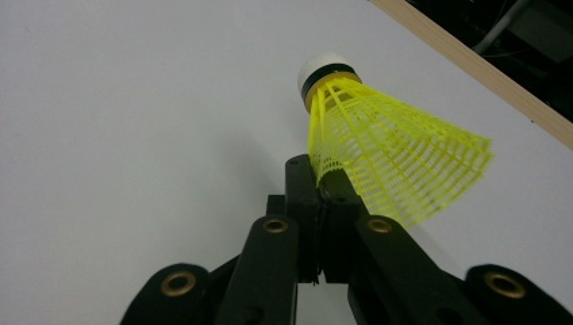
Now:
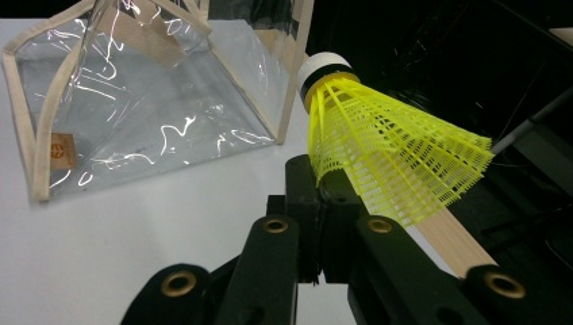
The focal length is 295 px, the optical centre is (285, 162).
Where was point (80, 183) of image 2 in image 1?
out of view
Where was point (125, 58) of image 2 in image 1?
out of view
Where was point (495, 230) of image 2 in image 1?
hidden
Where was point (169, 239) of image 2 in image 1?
[111, 30]
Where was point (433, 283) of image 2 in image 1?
on the gripper
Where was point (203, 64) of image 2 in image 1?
out of view
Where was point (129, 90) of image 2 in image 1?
out of view
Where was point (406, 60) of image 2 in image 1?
out of view
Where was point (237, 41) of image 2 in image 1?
out of view
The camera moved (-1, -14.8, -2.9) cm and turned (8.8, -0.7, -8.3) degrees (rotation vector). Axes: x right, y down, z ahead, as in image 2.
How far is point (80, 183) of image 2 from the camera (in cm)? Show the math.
Match in image 1: out of view, so can't triangulate
Estimated depth ≈ 26.4 cm
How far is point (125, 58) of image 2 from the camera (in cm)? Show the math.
Match in image 1: out of view, so can't triangulate
Estimated depth ≈ 36.5 cm
